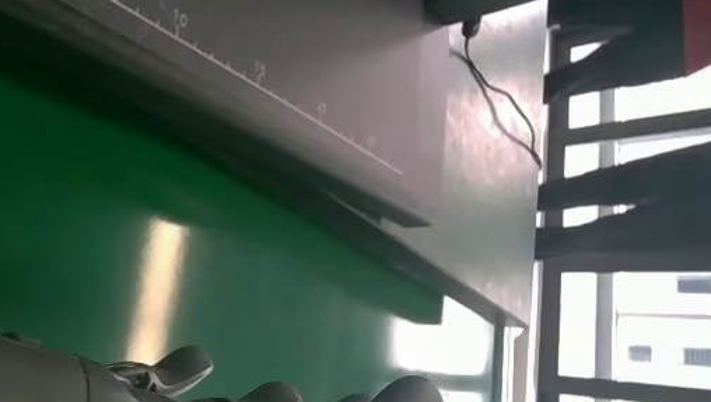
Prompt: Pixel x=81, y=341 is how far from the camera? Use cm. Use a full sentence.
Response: Pixel x=81, y=341 is at a depth of 29.6 centimeters.

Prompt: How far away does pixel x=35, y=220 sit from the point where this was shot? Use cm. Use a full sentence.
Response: The depth of pixel x=35, y=220 is 28.2 centimeters.

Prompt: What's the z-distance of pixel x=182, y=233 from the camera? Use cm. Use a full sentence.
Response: The distance between the lens and pixel x=182, y=233 is 35.9 centimeters.

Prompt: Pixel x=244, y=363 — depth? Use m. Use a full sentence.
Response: The estimated depth of pixel x=244, y=363 from the camera is 0.393 meters.

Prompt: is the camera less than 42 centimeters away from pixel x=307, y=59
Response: Yep

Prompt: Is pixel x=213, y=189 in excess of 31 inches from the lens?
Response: Nope

